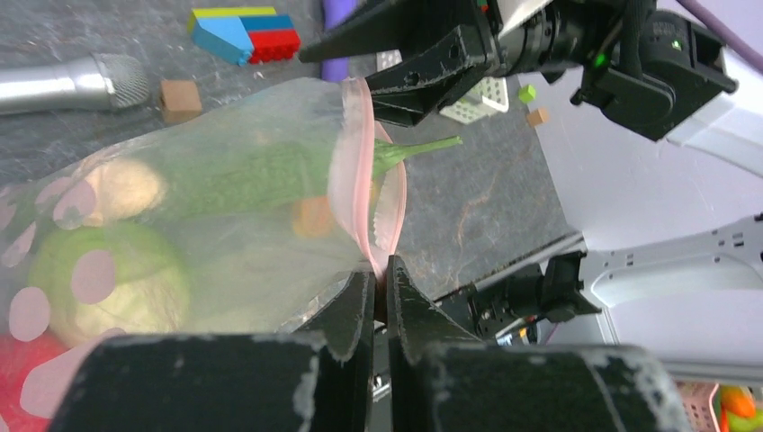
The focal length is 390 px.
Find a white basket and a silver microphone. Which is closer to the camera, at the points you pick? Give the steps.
White basket: pixel (483, 103), depth ≈ 58.0 cm
Silver microphone: pixel (99, 83), depth ≈ 31.9 cm
Depths: 31.9 < 58.0
Answer: silver microphone
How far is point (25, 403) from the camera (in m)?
0.232
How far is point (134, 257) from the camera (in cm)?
23.8
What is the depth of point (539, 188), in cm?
77.9
